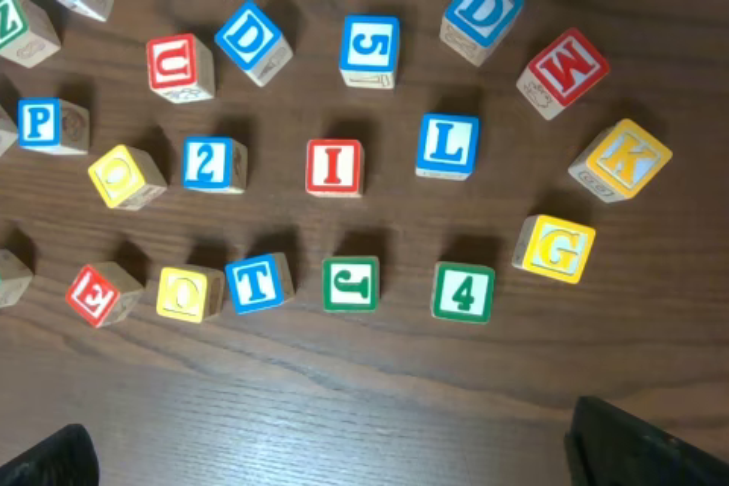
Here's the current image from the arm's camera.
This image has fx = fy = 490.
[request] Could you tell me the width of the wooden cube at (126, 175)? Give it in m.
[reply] 0.039 meters
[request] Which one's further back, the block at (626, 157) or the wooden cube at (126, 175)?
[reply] The wooden cube
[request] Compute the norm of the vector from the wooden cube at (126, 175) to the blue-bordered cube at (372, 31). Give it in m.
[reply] 0.166 meters
